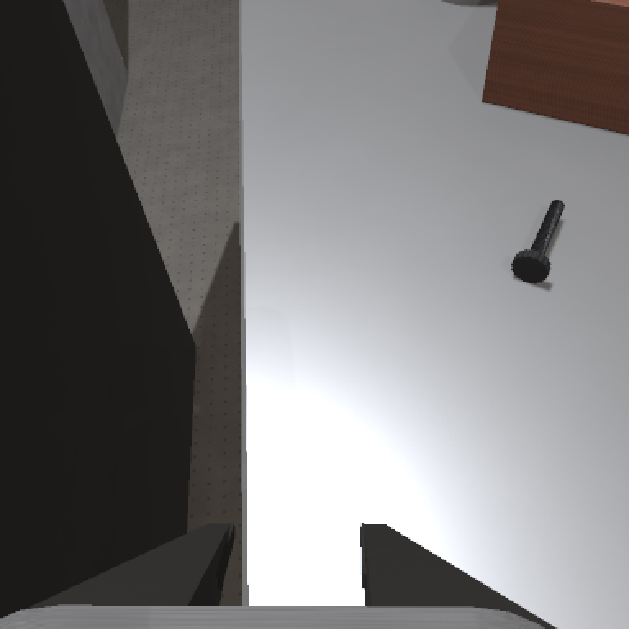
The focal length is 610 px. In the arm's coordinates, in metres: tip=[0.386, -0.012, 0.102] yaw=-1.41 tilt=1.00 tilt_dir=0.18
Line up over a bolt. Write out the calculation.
Bolt: pixel (534, 259)
Spot straight below the gripper: (310, 577)
Offset right in the image ≈ 0.080 m
Offset up in the image ≈ 0.109 m
Image right, in the arm's axes = (cos(yaw), sin(yaw)) = (cos(-1.41), sin(-1.41)) = (0.160, -0.987)
Image up, in the arm's axes = (-sin(yaw), cos(yaw)) = (0.987, 0.160)
Move = offset right * image right + offset up * image up = 0.080 * (0.160, -0.987) + 0.109 * (0.987, 0.160) = (0.120, -0.062) m
New position = tip + move = (0.386, -0.012) + (0.120, -0.062) = (0.506, -0.074) m
Distance to move = sqrt(0.120^2 + (-0.062)^2) = 0.135 m
Already lined up (within 0.02 m)? 0.135 >= 0.02, so no
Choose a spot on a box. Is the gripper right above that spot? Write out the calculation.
Box: pixel (590, 59)
Spot straight below the gripper: (310, 577)
Offset right in the image ≈ 0.121 m
Offset up in the image ≈ 0.214 m
Image right, in the arm's axes = (cos(yaw), sin(yaw)) = (cos(-1.41), sin(-1.41)) = (0.160, -0.987)
Image up, in the arm's axes = (-sin(yaw), cos(yaw)) = (0.987, 0.160)
Move = offset right * image right + offset up * image up = 0.121 * (0.160, -0.987) + 0.214 * (0.987, 0.160) = (0.231, -0.085) m
New position = tip + move = (0.386, -0.012) + (0.231, -0.085) = (0.617, -0.097) m
Distance to move = sqrt(0.231^2 + (-0.085)^2) = 0.246 m
Lined up (within 0.02 m)? 0.246 >= 0.02, so no
